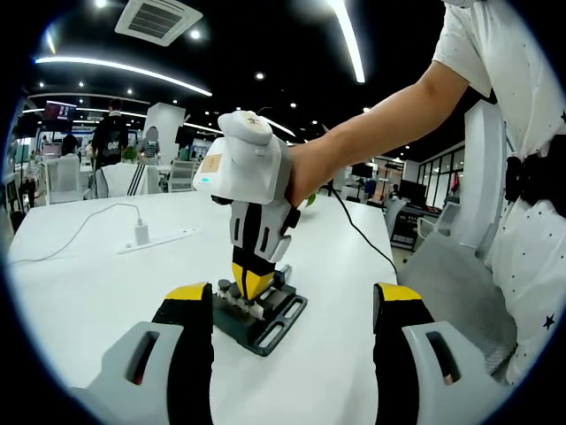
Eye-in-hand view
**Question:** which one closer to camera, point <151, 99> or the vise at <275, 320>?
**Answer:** the vise at <275, 320>

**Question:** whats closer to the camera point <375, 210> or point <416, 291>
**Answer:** point <416, 291>

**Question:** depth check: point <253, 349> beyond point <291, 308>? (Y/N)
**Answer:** N

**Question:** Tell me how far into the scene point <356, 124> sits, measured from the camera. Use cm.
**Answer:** roughly 19.3 cm

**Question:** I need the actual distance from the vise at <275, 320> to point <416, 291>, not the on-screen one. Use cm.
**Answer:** roughly 30.9 cm

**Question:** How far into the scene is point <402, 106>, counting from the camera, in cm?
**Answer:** roughly 17.9 cm

